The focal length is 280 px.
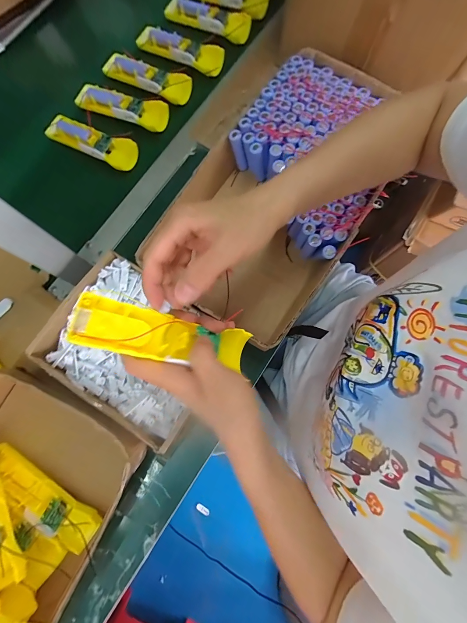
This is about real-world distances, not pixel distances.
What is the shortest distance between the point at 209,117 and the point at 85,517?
24.85 inches

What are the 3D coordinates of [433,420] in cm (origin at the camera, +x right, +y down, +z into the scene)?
(13.5, 7.4, 19.2)

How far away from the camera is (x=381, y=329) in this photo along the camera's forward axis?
0.818 feet

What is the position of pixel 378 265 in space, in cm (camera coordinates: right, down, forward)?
(45.0, -14.3, 88.1)

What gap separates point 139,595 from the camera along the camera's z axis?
97.8 centimetres

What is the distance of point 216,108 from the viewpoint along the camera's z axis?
0.507 m

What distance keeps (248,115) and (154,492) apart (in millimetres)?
550

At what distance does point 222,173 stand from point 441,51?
0.344 m

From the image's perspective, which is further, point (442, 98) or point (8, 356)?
point (8, 356)

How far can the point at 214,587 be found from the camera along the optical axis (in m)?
1.118

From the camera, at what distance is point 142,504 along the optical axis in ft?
1.251

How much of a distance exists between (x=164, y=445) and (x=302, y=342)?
282 mm

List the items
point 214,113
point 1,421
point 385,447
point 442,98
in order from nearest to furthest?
point 385,447
point 442,98
point 1,421
point 214,113

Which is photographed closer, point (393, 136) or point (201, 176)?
point (393, 136)

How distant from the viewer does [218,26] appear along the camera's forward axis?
19.72 inches

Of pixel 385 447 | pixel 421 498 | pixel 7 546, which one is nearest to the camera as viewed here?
pixel 421 498

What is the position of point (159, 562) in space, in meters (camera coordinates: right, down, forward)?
(-0.278, 0.940, 1.064)

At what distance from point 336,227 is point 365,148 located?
0.116 m

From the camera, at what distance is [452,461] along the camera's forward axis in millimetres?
177

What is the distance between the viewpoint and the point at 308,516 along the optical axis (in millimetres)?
274

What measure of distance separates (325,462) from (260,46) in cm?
63.1

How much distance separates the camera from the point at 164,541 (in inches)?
44.04
